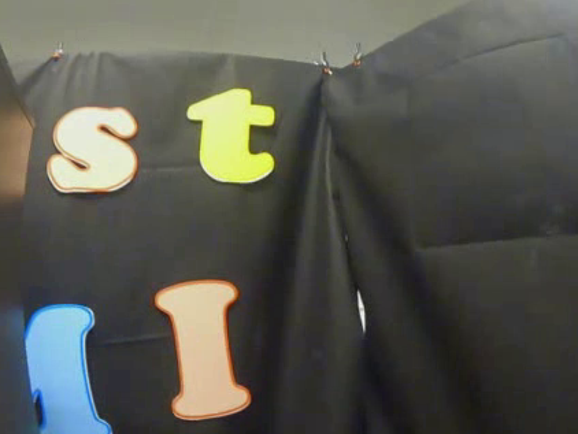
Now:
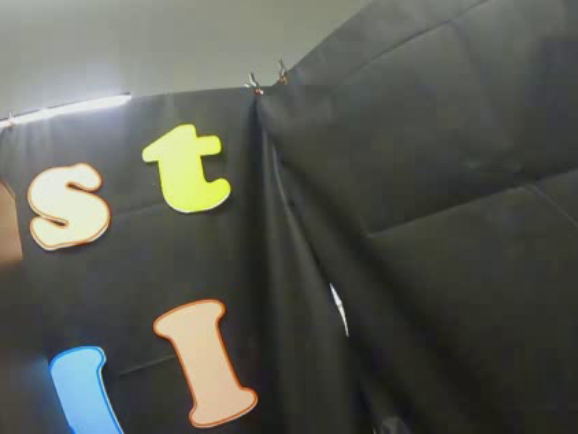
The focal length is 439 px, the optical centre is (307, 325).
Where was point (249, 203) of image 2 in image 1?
[291, 186]
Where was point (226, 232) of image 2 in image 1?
[259, 211]
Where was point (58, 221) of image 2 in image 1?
[79, 163]
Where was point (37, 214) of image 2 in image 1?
[58, 151]
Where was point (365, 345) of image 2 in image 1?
[380, 366]
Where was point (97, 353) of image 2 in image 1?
[86, 316]
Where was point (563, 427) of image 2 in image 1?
out of view
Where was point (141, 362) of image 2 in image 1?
[131, 334]
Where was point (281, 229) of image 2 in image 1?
[319, 221]
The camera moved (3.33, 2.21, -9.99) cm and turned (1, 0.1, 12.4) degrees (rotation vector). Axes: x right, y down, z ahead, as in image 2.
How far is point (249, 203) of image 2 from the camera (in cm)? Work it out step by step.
In image 1: (291, 186)
Lens distortion: too large to triangulate
Depth: about 111.3 cm
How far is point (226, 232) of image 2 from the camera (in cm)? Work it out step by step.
In image 1: (259, 211)
Lens distortion: too large to triangulate
Depth: about 107.5 cm
